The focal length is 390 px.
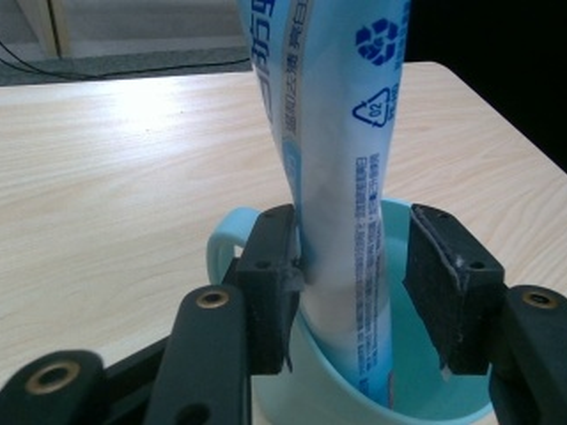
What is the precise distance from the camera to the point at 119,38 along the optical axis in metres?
1.428

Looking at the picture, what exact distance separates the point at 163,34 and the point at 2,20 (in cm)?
49.2

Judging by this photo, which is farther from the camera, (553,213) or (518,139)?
(518,139)

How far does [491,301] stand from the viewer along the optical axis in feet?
0.232

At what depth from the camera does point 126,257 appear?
0.222 m

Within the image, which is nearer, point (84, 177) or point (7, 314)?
point (7, 314)

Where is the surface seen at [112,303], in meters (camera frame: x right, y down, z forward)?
(-0.087, 0.047, 0.205)

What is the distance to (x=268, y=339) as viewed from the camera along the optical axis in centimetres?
7.3

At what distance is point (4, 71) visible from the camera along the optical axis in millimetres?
1175

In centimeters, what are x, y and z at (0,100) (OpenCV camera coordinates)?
(-18.5, -7.4, 26.8)

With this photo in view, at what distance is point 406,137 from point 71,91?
28.9cm

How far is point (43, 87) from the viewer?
285 millimetres

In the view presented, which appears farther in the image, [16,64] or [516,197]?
[16,64]

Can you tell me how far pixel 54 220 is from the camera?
0.740 feet

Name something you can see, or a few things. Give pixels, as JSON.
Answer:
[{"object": "tube", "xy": [339, 160]}]

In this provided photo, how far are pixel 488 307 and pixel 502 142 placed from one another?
42.4 cm

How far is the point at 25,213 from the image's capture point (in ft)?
0.734

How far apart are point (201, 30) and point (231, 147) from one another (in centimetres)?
151.6
